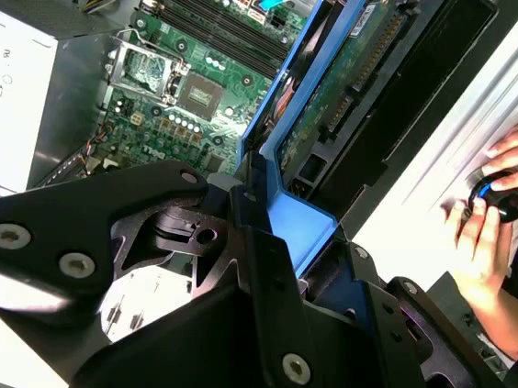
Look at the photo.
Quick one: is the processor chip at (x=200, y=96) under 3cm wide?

Nope

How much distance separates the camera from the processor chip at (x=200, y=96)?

39.4cm

